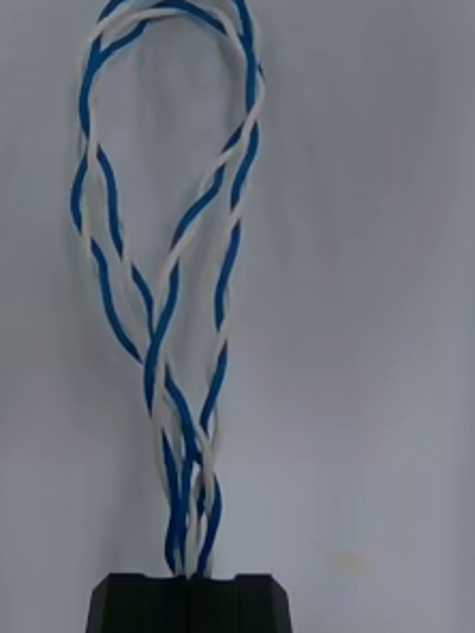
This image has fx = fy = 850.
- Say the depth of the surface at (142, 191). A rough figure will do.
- 0.12 m
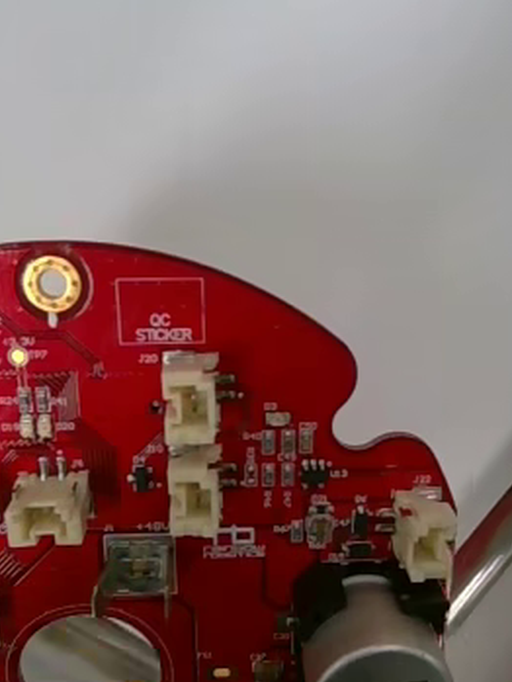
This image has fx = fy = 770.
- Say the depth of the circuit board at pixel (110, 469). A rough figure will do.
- 0.09 m
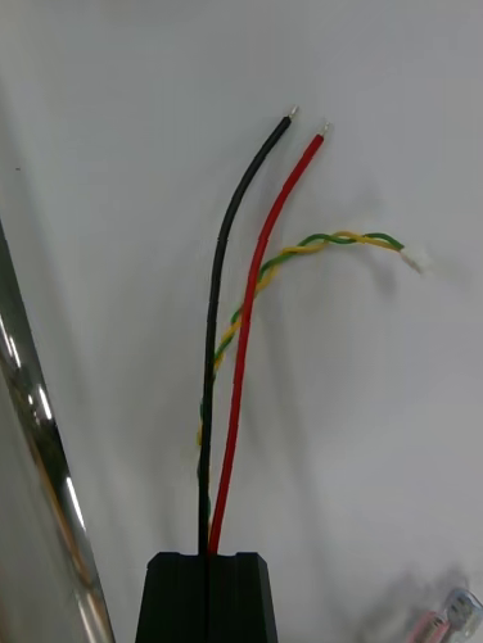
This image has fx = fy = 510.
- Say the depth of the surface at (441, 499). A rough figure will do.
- 0.12 m
